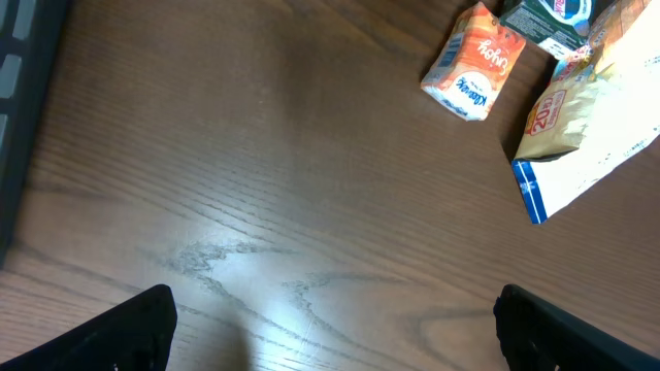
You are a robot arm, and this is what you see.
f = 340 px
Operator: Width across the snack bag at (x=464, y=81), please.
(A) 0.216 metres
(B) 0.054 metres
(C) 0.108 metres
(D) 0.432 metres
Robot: B
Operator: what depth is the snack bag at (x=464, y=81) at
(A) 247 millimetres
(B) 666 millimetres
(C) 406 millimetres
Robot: A
